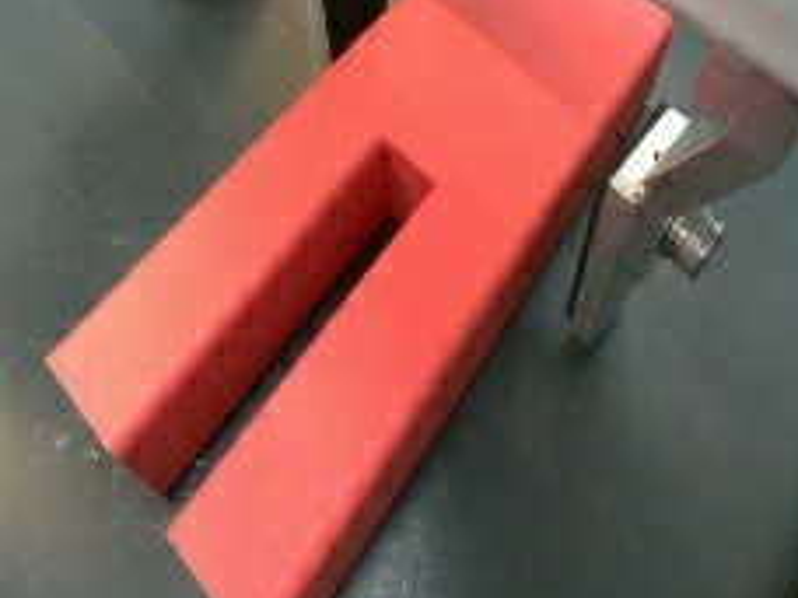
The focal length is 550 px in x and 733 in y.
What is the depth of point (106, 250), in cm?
14.6
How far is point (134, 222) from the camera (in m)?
0.149
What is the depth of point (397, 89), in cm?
13.6
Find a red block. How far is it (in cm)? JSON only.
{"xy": [477, 117], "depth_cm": 13.3}
